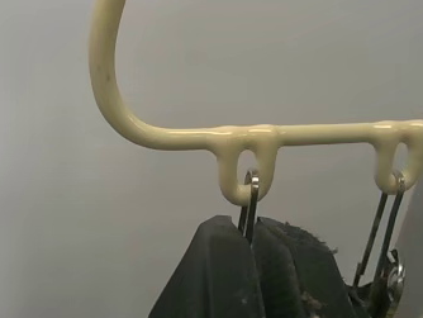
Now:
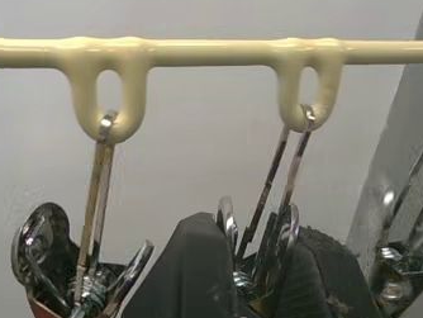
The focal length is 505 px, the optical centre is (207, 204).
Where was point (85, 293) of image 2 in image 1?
hidden
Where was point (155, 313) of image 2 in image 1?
on the gripper
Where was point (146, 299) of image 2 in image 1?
on the gripper
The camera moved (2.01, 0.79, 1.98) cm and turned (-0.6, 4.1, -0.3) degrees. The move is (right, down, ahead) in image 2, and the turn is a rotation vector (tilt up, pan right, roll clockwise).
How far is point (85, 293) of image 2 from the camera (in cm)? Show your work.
Match in image 1: hidden, so can't triangulate
Depth by eye: about 11.0 cm
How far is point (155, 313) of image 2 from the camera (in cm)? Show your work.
Match in image 1: it moves with the camera, so can't triangulate
Depth by eye: about 7.0 cm
